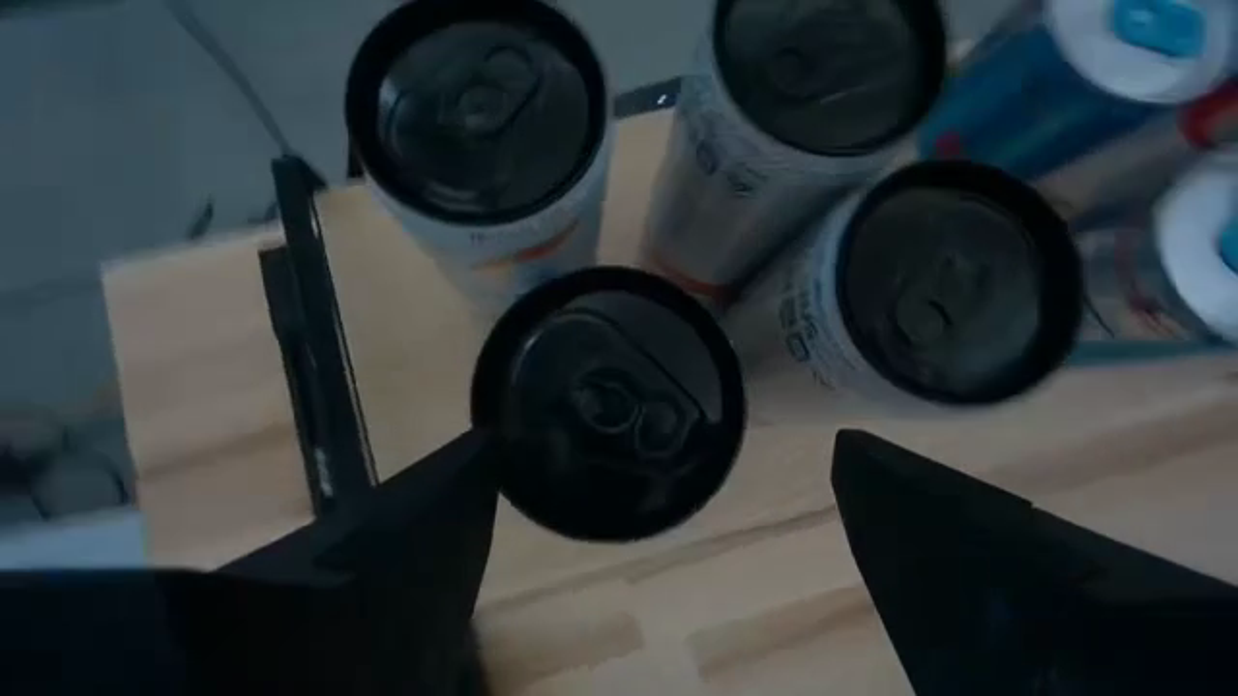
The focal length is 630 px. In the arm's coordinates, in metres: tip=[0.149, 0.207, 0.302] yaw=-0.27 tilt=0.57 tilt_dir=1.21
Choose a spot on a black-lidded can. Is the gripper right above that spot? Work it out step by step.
Black-lidded can: pixel (608, 383)
Where the gripper would land: (676, 464)
Error right in the picture ≈ -0.013 m
Error up in the picture ≈ 0.015 m
Picture right, in the arm's axes = (cos(yaw), sin(yaw)) = (cos(-0.27), sin(-0.27)) = (0.964, -0.267)
Picture up, in the arm's axes = (-sin(yaw), cos(yaw)) = (0.267, 0.964)
Move = error right × picture right + error up × picture up = -0.013 × (0.964, -0.267) + 0.015 × (0.267, 0.964) = (-0.009, 0.018) m
Target = tip + move = (0.149, 0.207) + (-0.009, 0.018) = (0.140, 0.225) m
Distance to move = √((-0.009)² + 0.018²) = 0.02012 m
Lined up (within 0.02 m)? 0.02012 ≥ 0.02, so no
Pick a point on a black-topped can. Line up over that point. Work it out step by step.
Black-topped can: pixel (910, 316)
Where the gripper would land: (676, 464)
Error right in the picture ≈ 0.051 m
Error up in the picture ≈ 0.031 m
Picture right, in the arm's axes = (cos(yaw), sin(yaw)) = (cos(-0.27), sin(-0.27)) = (0.964, -0.267)
Picture up, in the arm's axes = (-sin(yaw), cos(yaw)) = (0.267, 0.964)
Move = error right × picture right + error up × picture up = 0.051 × (0.964, -0.267) + 0.031 × (0.267, 0.964) = (0.057, 0.016) m
Target = tip + move = (0.149, 0.207) + (0.057, 0.016) = (0.206, 0.223) m
Distance to move = √(0.057² + 0.016²) = 0.059 m
Lined up before the move (within 0.02 m)? 0.059 ≥ 0.02, so no
